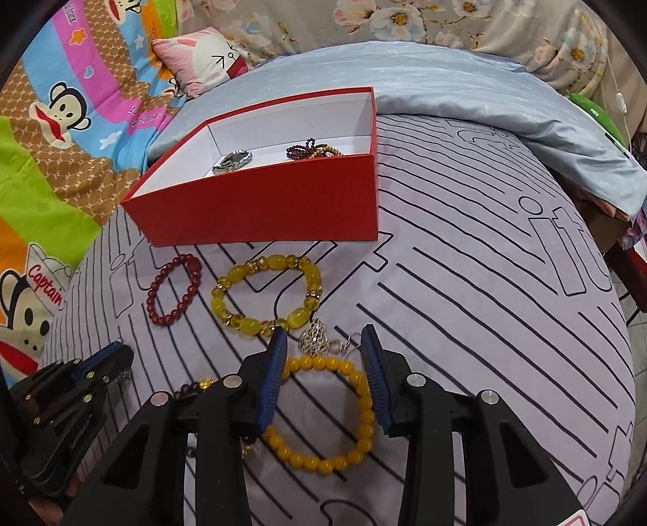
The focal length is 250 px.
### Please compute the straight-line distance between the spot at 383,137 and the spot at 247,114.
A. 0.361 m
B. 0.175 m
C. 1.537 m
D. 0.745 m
B. 0.175 m

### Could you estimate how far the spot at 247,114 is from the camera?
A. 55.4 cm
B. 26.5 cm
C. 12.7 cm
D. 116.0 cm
B. 26.5 cm

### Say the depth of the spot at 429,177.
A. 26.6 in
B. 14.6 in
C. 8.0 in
C. 8.0 in

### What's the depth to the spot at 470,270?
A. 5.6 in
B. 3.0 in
A. 5.6 in

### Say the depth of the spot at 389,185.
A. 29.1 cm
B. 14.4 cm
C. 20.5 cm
C. 20.5 cm

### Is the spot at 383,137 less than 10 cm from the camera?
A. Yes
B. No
B. No

